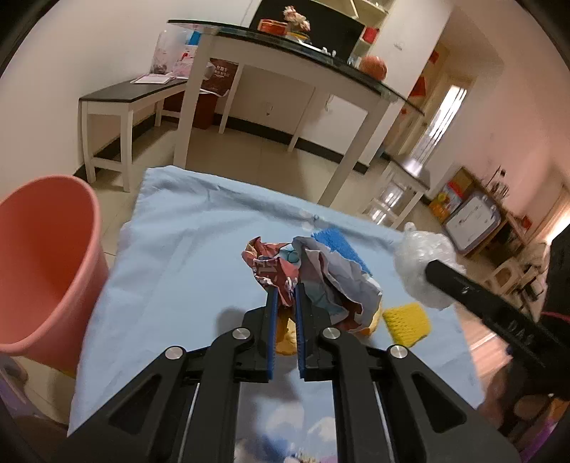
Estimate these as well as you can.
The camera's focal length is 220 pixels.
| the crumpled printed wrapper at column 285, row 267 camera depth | 12.5cm |
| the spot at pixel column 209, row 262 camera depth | 21.5cm |
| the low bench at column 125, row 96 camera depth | 55.2cm |
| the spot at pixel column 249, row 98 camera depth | 153.7cm |
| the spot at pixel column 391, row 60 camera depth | 126.6cm |
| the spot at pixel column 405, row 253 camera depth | 16.0cm |
